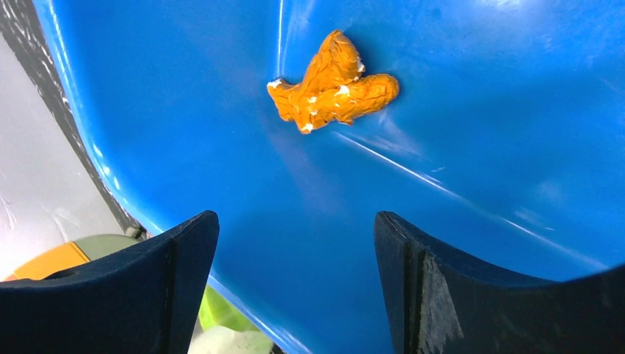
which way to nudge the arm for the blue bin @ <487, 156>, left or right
Right.
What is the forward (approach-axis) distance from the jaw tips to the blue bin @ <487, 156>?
About 3.6 centimeters.
